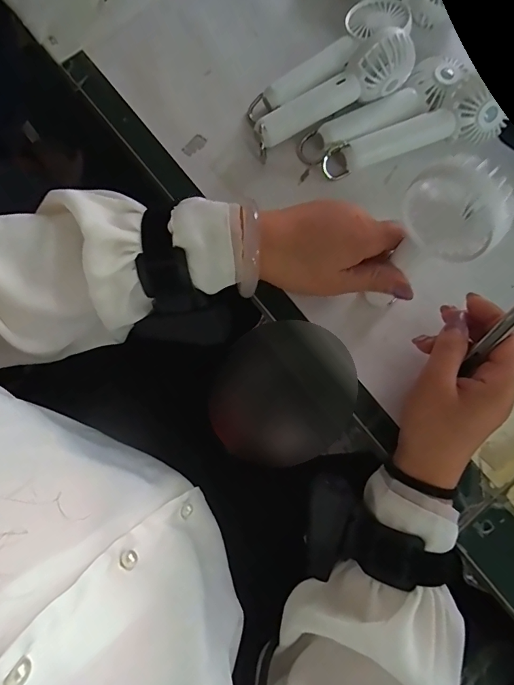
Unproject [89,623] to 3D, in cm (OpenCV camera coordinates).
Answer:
(-7.6, 12.8, 19.0)

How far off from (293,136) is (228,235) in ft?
0.507

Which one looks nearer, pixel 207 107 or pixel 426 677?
pixel 426 677

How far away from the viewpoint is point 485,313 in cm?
30.1

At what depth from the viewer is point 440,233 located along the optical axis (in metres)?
0.253

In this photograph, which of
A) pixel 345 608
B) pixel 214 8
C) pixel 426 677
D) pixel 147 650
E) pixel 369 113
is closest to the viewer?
pixel 147 650

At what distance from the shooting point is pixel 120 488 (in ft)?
0.817

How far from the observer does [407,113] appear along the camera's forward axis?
367 mm

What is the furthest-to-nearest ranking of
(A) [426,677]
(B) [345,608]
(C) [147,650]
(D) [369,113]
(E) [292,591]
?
(D) [369,113] → (E) [292,591] → (B) [345,608] → (A) [426,677] → (C) [147,650]

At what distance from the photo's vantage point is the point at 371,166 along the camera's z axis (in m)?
0.369

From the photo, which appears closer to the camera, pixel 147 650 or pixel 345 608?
pixel 147 650

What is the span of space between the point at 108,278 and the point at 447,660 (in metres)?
0.321

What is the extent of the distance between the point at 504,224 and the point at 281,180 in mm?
206

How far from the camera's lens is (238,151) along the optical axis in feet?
1.236

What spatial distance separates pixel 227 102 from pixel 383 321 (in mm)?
247

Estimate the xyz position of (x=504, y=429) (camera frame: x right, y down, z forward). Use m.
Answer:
(0.201, 0.071, 0.341)

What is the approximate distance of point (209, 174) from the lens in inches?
14.89

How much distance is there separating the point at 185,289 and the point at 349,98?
0.227 m

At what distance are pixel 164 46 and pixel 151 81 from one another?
0.041 metres

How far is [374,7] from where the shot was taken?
0.383 m

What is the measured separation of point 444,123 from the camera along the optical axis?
354 millimetres

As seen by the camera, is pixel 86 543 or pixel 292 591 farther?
pixel 292 591

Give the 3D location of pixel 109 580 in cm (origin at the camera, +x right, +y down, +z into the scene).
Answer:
(-7.4, 11.9, 21.0)
